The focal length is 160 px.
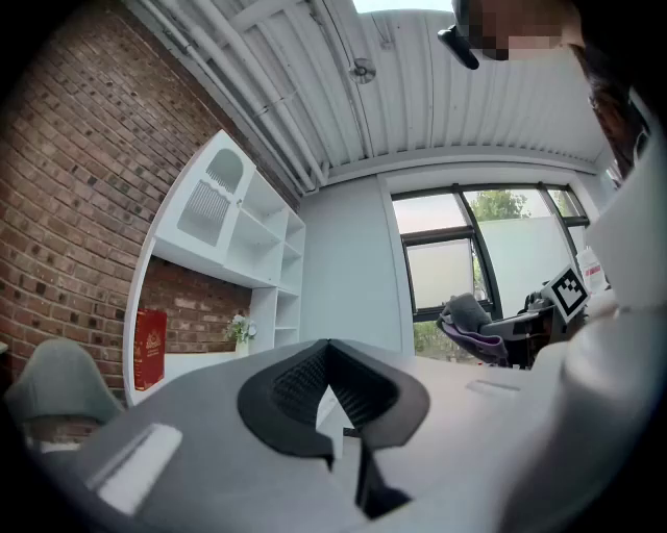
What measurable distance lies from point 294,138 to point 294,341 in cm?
170.1

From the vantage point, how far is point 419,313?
1.451 metres

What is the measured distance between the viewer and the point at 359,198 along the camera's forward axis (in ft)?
5.690

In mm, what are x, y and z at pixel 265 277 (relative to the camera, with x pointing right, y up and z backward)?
(-437, -85, -990)

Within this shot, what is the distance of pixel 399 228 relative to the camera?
5.900 ft

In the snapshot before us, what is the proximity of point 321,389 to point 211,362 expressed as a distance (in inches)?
36.89

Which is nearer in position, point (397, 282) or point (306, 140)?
point (397, 282)

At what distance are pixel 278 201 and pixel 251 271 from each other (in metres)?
0.551

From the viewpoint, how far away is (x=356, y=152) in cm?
172.2

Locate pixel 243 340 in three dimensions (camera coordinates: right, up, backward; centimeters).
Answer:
(-46.5, -40.4, -72.0)

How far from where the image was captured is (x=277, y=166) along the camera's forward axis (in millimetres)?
1518

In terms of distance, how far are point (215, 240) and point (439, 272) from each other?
1.931 m

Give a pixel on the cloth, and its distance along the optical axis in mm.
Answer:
(470,318), 199 mm

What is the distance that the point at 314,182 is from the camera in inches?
69.01

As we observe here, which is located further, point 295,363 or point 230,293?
point 230,293

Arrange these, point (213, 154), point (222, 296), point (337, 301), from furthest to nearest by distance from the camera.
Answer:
point (337, 301) → point (222, 296) → point (213, 154)

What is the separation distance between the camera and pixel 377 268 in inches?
54.91

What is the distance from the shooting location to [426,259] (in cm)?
161.7
